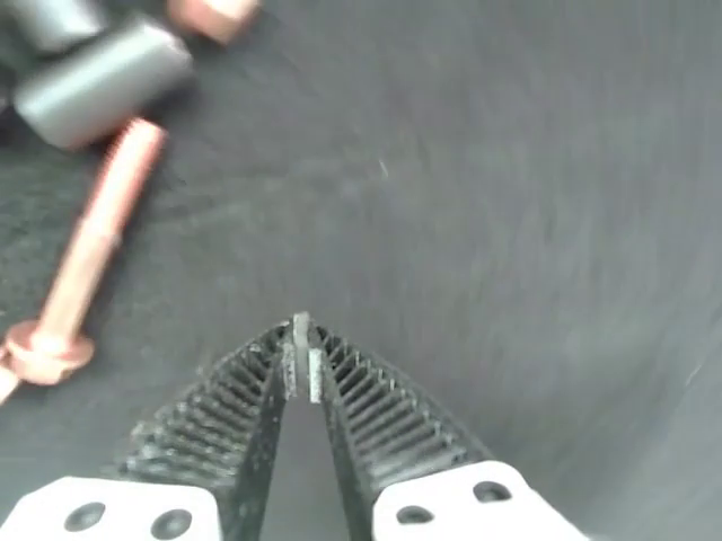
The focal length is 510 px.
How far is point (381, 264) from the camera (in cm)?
14.6
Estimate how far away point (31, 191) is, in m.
0.14
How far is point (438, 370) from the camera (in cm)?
16.0
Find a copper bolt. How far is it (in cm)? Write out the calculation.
Location: (49, 348)
Endpoints: (28, 381), (162, 144)
Apparent span = √((162 − 28)² + (381 − 144)²) = 272 px
Actual span ≈ 7.8 cm
Distance = focal length × actual span / apparent span = 510 × 7.8 / 272 = 14.6 cm
